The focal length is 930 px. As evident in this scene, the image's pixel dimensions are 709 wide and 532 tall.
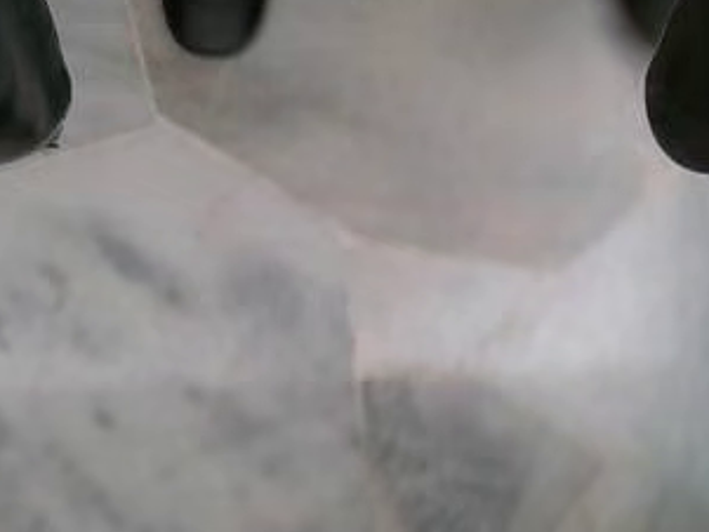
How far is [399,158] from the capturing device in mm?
632

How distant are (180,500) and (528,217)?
308 mm

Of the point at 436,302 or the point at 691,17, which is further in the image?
the point at 436,302

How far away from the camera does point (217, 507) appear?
654 mm

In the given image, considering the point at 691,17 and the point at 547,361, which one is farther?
the point at 547,361

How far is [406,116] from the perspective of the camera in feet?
2.061

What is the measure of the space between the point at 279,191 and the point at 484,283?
156mm

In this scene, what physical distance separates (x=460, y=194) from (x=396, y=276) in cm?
7.2

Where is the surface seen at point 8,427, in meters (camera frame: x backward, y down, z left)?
(-0.630, 0.106, 0.230)

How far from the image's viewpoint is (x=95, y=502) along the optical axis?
2.113ft

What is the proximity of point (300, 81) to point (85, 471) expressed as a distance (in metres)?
0.299

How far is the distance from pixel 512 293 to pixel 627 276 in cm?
8.6

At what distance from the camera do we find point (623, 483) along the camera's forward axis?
0.691 m

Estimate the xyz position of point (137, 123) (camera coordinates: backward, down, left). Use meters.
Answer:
(-0.607, -0.094, 0.142)

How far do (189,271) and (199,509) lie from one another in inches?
6.46

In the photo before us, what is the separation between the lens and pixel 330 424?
65.5 cm

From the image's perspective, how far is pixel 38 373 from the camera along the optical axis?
0.627 m

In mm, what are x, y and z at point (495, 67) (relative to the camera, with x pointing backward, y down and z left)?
(-631, -136, -97)

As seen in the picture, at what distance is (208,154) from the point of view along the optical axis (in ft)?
2.020

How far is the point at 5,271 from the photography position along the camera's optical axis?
0.614 meters
